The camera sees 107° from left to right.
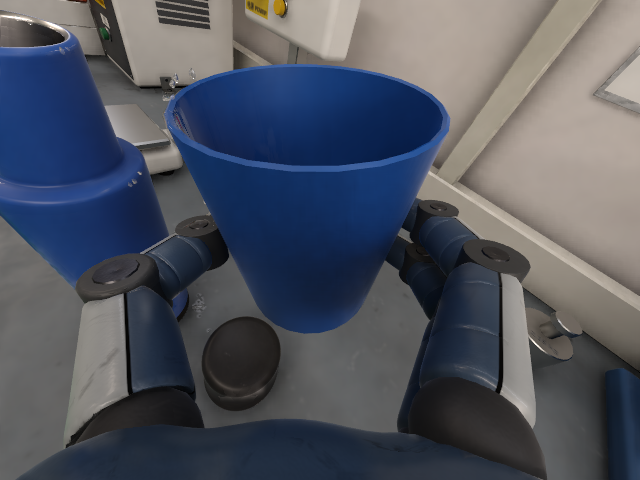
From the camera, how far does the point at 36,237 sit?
13.4 centimetres

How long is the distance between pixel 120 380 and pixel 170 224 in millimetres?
369

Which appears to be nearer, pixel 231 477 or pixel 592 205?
pixel 231 477

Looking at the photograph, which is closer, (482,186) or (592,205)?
(592,205)

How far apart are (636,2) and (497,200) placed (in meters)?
0.28

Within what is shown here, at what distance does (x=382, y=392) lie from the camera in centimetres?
28.0

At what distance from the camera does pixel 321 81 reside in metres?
0.11

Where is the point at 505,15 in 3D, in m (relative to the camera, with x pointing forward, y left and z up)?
(0.369, -0.287, 0.347)

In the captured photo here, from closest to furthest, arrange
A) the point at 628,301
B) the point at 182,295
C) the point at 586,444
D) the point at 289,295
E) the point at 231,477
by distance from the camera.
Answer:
1. the point at 231,477
2. the point at 289,295
3. the point at 182,295
4. the point at 586,444
5. the point at 628,301

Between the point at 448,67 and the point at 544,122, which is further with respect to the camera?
the point at 448,67

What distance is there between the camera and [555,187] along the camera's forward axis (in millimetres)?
408

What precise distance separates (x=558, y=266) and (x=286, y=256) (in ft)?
1.77

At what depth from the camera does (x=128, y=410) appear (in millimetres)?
44

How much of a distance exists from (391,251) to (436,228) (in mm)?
33

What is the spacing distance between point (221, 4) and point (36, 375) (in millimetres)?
816

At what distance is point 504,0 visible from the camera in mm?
363

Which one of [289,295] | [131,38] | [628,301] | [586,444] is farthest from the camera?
[131,38]

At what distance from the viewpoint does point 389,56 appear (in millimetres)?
503

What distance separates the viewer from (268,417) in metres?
0.24

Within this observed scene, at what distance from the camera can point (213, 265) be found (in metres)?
0.10

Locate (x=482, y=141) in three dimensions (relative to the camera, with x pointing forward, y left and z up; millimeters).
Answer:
(416, -284, 172)

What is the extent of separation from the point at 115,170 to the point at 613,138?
59.3 centimetres

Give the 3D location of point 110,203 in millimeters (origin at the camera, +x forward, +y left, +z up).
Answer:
(137, 121, 21)
